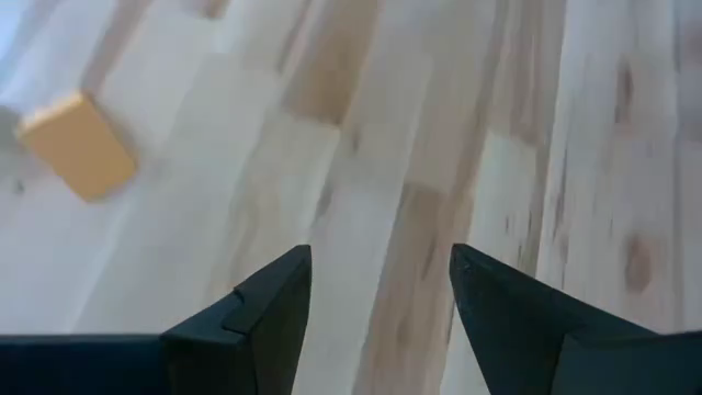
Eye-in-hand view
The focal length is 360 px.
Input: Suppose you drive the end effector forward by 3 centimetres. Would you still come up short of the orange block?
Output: yes
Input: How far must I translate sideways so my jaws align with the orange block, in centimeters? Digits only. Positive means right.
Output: -14.5
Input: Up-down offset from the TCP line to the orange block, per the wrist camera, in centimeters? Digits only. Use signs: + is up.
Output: +2.8
